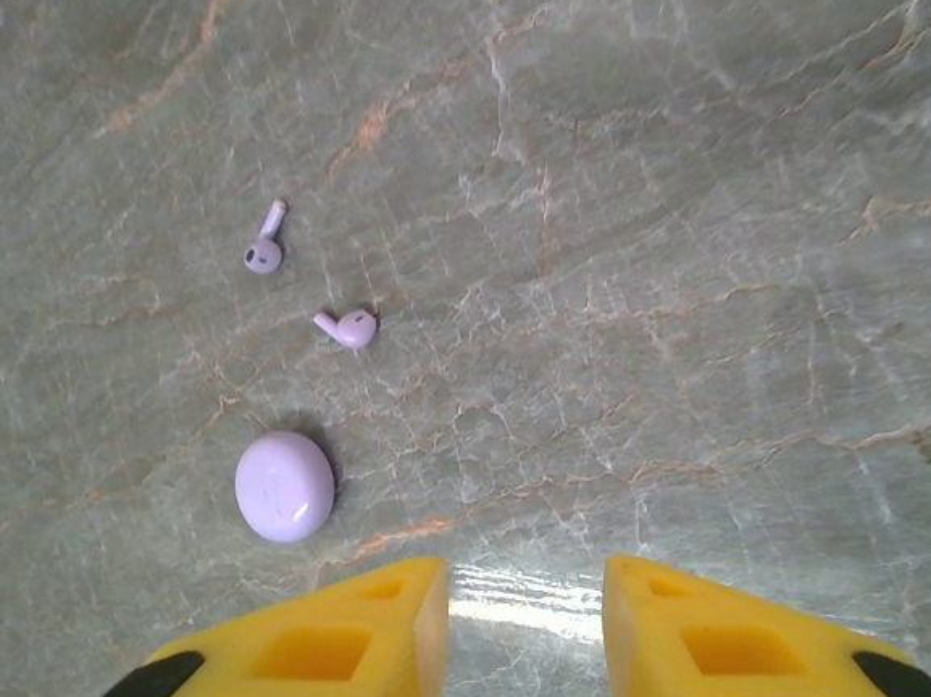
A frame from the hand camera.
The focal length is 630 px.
(1) To back off from the lilac earbud at pixel (x=357, y=328), should the gripper head left or right in the camera's view?
Solution: Right.
(2) Suppose the image is mirrored across its vertical midline. Is the lilac disc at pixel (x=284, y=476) then right or left of centre?
Solution: Right.
(3) In photo terms, if a rope tied to the lilac disc is pulled leftwards, does the lilac disc move toward the centre or away from the centre?
Solution: Away from the centre.
